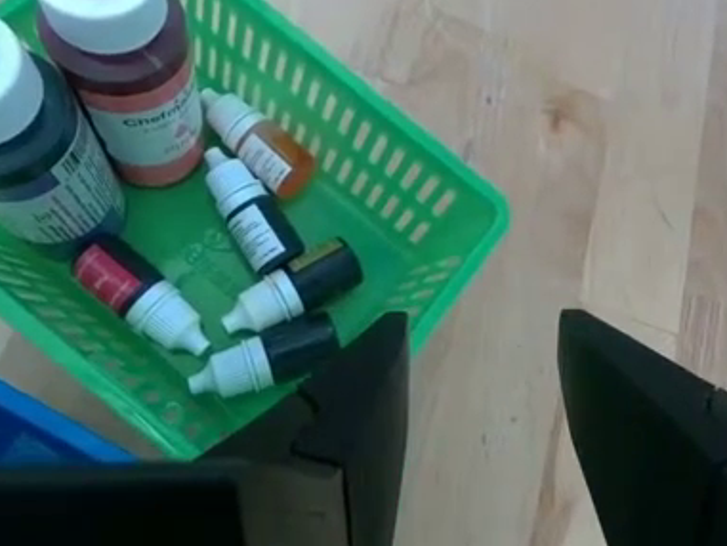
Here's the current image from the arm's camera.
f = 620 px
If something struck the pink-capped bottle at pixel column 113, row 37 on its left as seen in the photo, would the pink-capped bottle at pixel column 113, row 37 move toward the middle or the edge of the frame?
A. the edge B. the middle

B

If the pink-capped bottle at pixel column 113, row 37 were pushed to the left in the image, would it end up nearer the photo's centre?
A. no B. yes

A

